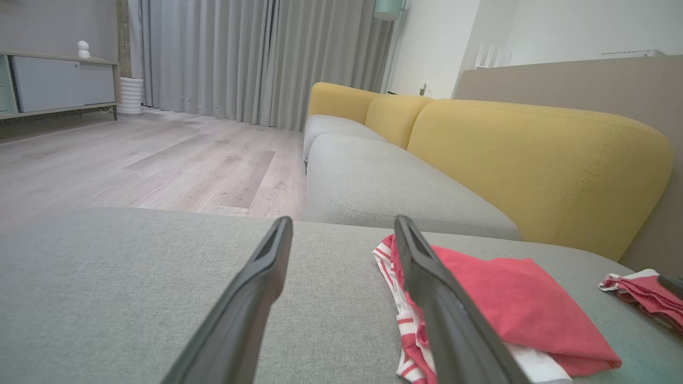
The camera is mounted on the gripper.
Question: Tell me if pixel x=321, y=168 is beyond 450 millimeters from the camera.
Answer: Yes.

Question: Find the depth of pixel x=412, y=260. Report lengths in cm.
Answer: About 8.1 centimeters.

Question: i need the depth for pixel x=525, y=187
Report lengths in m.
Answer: About 0.774 meters.

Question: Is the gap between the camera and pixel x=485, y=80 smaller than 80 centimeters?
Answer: No.

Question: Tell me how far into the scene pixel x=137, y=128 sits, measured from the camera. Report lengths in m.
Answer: About 2.174 meters.

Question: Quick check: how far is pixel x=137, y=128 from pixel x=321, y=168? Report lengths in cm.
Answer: About 214.2 centimeters.

